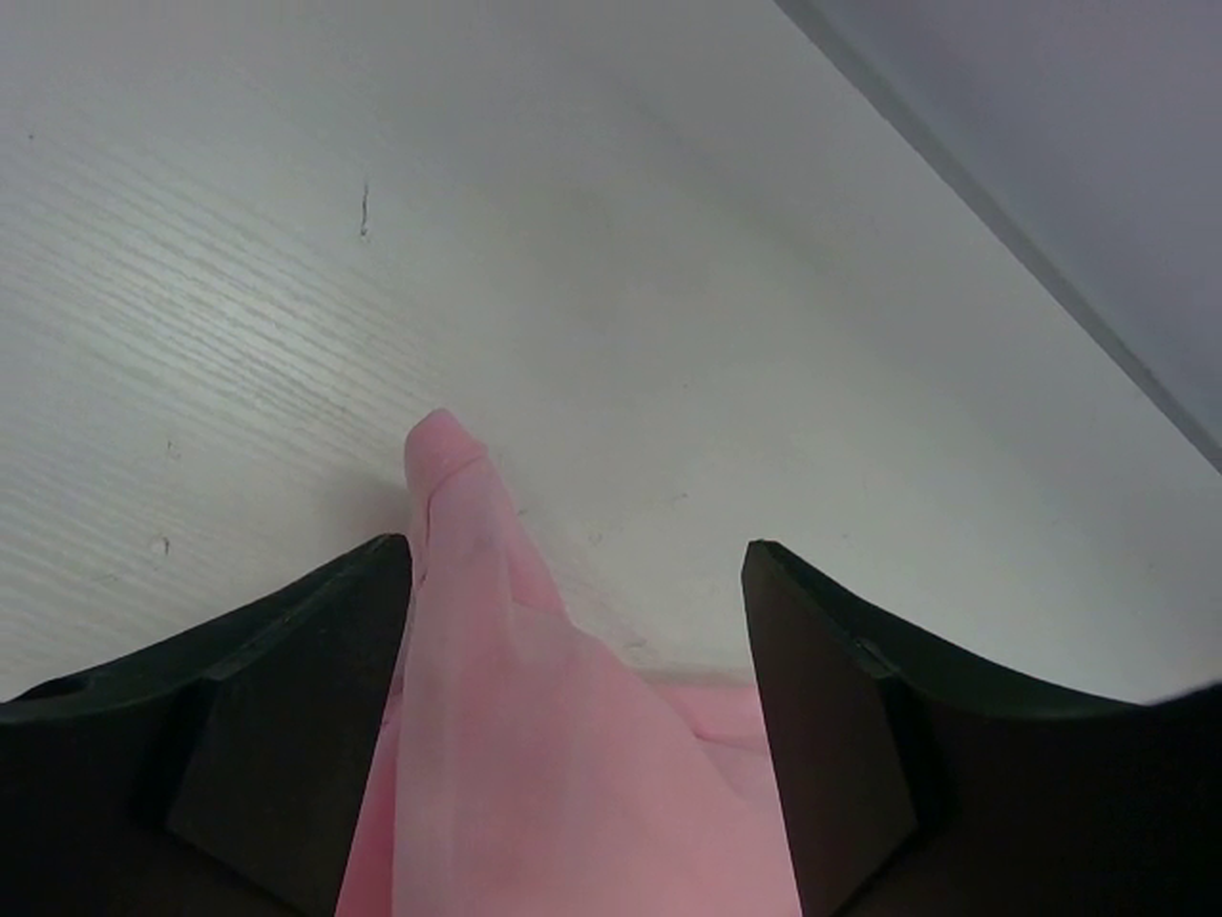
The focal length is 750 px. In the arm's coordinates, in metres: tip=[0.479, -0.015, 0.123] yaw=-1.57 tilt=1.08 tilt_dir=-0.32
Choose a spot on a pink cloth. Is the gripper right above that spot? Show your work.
Pink cloth: at (545, 784)
Where the gripper would land: (426, 552)
Offset right in the image ~ 0.047 m
Offset up in the image ~ -0.080 m
Image right, in the arm's axes = (cos(yaw), sin(yaw)) = (cos(-1.57), sin(-1.57)) = (0.001, -1.000)
Image up, in the arm's axes = (-sin(yaw), cos(yaw)) = (1.000, 0.001)
Move = offset right * image right + offset up * image up = 0.047 * (0.001, -1.000) + (-0.080) * (1.000, 0.001) = (-0.080, -0.047) m
Target = tip + move = (0.479, -0.015) + (-0.080, -0.047) = (0.399, -0.062) m
Length of the move = sqrt((-0.080)**2 + (-0.047)**2) = 0.093 m
Lined up (within 0.02 m)? 0.093 >= 0.02, so no
